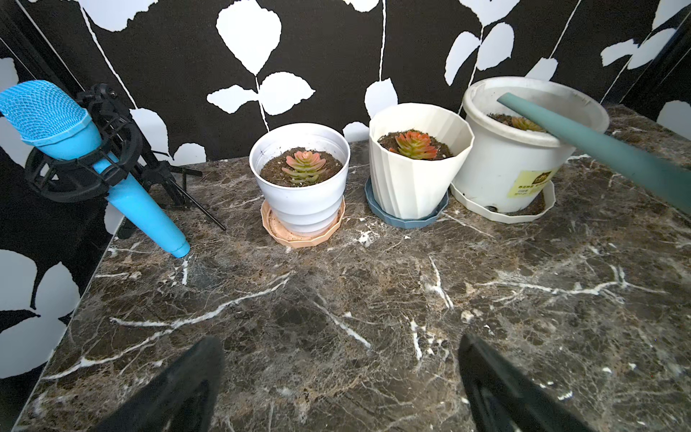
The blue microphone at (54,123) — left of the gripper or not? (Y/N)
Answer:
Y
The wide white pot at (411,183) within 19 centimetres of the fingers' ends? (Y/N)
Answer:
N
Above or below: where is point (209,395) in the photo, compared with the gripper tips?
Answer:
below
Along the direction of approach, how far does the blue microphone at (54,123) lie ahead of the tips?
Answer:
around 14.8 centimetres
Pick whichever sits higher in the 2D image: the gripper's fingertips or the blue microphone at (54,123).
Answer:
the blue microphone at (54,123)
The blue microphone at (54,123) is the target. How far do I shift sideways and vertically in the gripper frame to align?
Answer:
left 23.8 centimetres; up 5.7 centimetres
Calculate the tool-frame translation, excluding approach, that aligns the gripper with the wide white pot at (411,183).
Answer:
right 9.3 centimetres; down 2.6 centimetres
